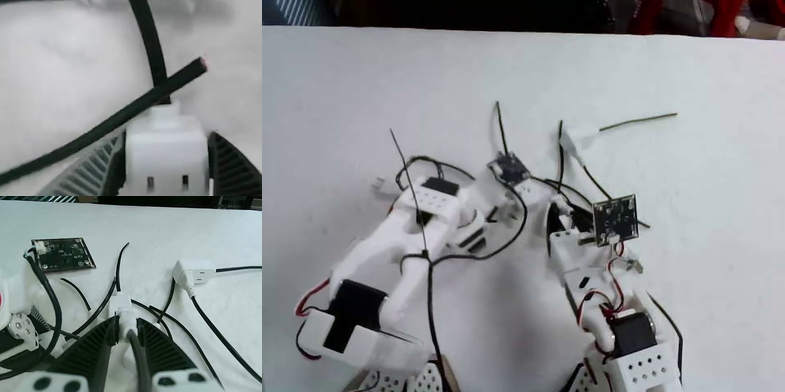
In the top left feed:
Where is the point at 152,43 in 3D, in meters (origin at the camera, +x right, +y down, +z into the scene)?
(0.007, -0.018, 0.103)

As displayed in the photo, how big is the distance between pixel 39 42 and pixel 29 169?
0.182 ft

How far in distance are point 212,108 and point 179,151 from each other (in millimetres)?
26

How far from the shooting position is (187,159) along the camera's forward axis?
0.110 m

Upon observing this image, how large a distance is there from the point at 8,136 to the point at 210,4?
0.102 meters

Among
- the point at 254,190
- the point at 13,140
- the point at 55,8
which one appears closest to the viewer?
the point at 254,190

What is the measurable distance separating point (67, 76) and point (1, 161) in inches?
2.12

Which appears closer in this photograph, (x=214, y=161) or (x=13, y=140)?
(x=214, y=161)

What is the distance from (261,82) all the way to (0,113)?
0.109 meters

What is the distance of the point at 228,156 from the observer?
0.111m

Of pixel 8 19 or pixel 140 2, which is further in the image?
pixel 8 19

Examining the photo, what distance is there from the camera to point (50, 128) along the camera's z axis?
137 millimetres

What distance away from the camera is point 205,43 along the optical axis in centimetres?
11.4

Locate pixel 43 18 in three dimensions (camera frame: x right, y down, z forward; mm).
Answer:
(-33, -31, 118)

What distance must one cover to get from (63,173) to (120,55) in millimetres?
48

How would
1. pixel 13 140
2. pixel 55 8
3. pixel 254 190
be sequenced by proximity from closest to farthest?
pixel 254 190
pixel 55 8
pixel 13 140

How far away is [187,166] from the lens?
0.110m

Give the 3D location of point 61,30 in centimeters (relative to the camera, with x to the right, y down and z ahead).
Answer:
(-2.7, -2.6, 12.0)

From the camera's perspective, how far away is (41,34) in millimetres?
121

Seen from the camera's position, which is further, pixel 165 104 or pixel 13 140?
pixel 13 140

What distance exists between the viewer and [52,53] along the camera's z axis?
0.405 ft

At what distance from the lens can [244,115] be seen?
124mm

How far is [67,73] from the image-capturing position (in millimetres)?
126
